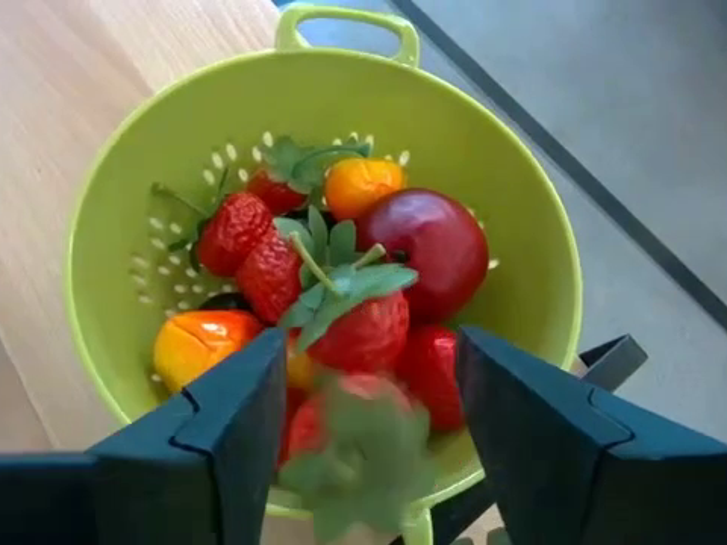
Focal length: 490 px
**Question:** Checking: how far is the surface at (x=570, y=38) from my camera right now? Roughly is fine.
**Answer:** approx. 197 cm

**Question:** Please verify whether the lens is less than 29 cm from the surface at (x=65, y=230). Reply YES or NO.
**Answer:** YES

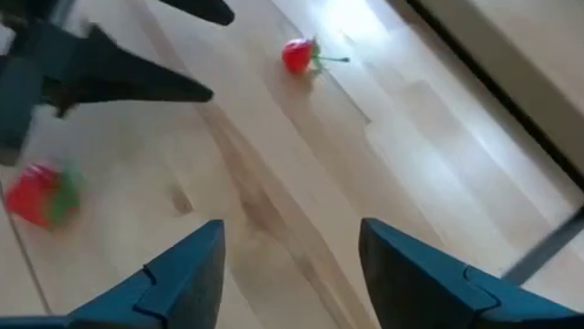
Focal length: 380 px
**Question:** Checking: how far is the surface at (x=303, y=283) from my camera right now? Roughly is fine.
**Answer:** approx. 21 cm

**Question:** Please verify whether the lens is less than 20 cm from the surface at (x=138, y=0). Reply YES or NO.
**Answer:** NO

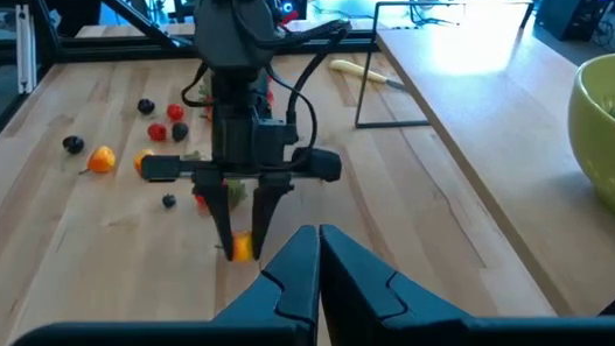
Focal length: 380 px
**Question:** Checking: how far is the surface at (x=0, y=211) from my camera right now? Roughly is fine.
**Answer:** approx. 41 cm

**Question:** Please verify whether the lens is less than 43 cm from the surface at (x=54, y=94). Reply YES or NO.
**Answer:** NO

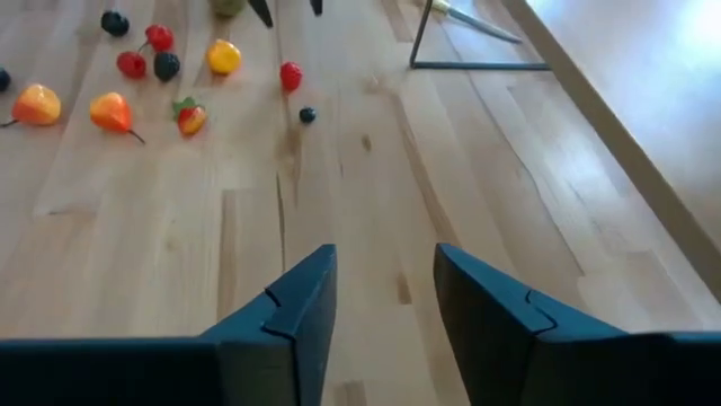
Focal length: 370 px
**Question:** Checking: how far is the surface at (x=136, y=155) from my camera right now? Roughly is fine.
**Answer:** approx. 30 cm

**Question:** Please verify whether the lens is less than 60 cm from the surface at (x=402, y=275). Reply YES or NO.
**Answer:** YES

